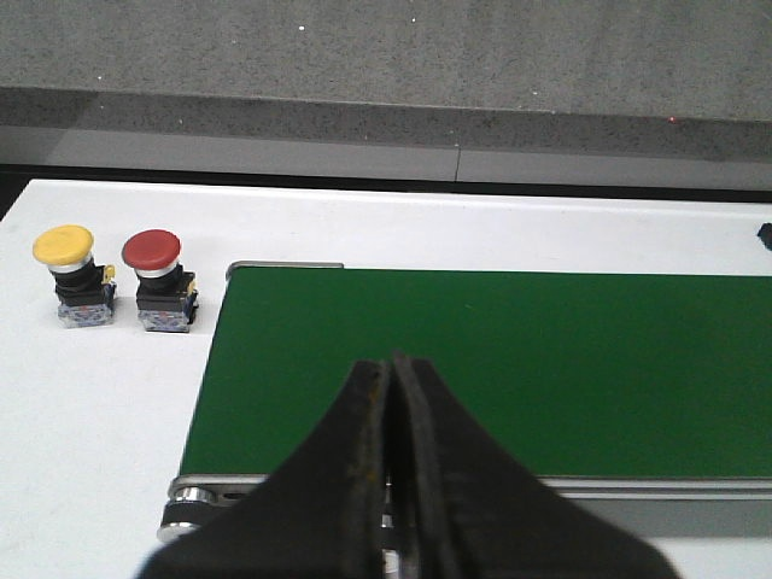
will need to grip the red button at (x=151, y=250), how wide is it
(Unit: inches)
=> About 1.5 in
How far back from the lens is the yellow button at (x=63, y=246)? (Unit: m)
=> About 0.405 m
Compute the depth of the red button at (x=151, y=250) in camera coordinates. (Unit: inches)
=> About 16.0 in
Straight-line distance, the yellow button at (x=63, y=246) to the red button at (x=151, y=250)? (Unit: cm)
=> About 5.9 cm
